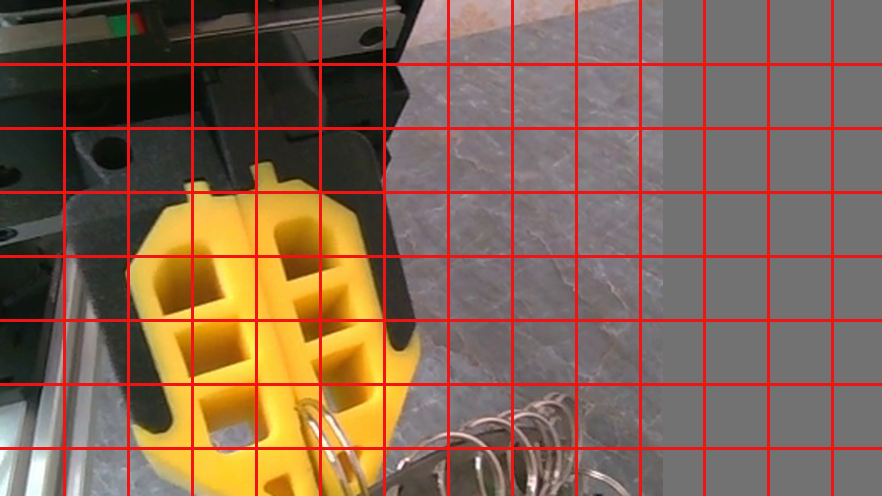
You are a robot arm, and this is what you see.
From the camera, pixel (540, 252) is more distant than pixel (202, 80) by 11.5 inches.
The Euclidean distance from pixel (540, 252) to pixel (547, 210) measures 1.7 inches.
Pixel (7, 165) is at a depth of 4.6 inches.
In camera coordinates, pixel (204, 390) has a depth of 4.1 inches.
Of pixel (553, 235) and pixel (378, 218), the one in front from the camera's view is pixel (378, 218).
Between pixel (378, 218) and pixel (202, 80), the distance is 1.5 inches.
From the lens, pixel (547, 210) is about 17.3 inches away.
